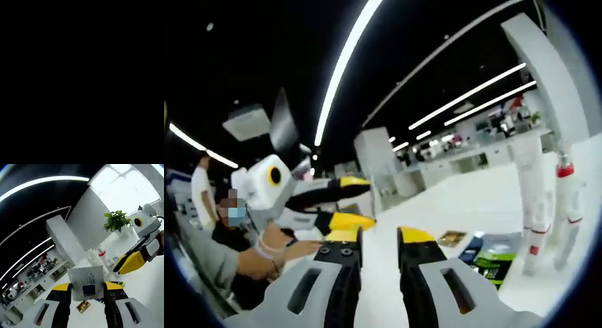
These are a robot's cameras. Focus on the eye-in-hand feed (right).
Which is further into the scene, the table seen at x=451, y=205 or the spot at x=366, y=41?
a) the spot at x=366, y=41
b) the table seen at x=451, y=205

a

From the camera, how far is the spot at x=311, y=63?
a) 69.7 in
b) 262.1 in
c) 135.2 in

a

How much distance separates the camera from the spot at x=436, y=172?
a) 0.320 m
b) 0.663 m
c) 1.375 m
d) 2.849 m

d

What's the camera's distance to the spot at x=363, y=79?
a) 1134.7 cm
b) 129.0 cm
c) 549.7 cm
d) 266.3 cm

d

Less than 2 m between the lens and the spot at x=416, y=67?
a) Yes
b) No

b

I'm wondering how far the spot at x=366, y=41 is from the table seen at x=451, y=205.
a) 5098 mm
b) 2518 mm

b

